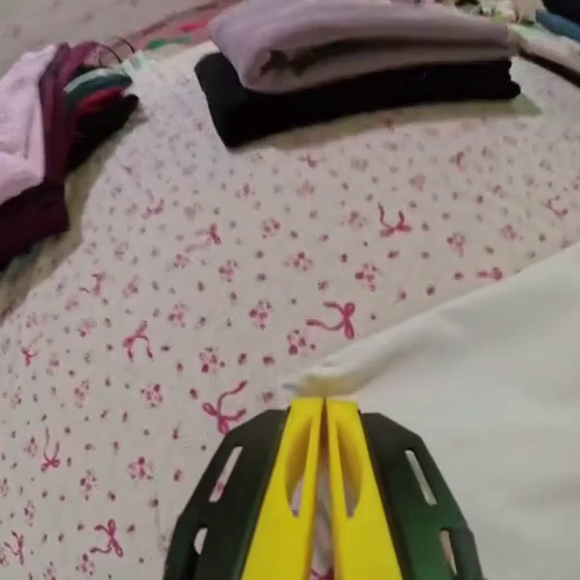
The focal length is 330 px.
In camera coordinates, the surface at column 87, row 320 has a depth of 246 mm.
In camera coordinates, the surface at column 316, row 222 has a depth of 248 mm.
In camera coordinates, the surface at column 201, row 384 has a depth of 193 mm.
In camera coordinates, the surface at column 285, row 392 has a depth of 177 mm.
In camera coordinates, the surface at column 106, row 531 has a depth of 151 mm.
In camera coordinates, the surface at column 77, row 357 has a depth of 229 mm.
